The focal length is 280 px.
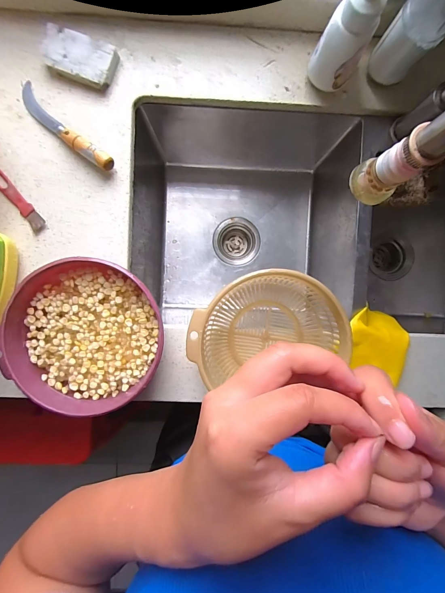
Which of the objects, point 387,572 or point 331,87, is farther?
point 331,87

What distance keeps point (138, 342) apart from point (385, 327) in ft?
1.310

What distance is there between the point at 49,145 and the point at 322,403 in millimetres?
521

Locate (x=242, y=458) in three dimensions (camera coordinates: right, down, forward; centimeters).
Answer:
(0.8, 6.7, 11.9)

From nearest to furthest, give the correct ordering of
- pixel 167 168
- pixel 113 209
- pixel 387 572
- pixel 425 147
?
pixel 387 572 < pixel 425 147 < pixel 113 209 < pixel 167 168

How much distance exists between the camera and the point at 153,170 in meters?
0.562

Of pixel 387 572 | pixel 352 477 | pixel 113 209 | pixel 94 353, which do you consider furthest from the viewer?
pixel 113 209

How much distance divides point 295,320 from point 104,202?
1.156 ft

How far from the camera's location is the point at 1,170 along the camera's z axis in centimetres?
43.7

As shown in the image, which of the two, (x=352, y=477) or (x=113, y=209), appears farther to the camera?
(x=113, y=209)

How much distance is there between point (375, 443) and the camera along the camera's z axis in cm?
13.1

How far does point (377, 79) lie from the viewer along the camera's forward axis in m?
0.429

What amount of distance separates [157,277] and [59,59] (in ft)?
1.272

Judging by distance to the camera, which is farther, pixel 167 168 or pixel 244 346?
pixel 167 168

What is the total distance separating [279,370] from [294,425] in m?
0.026

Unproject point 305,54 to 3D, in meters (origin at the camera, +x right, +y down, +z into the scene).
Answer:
(0.128, -0.374, 0.439)

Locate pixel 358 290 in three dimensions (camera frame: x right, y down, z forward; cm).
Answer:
(22.6, -1.0, 47.3)

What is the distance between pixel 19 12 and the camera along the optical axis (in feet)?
1.376

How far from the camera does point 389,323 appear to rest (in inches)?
19.23

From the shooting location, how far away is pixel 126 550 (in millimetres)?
169

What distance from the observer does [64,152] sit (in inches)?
17.21

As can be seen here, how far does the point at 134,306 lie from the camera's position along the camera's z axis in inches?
15.78

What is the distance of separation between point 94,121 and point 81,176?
0.086m
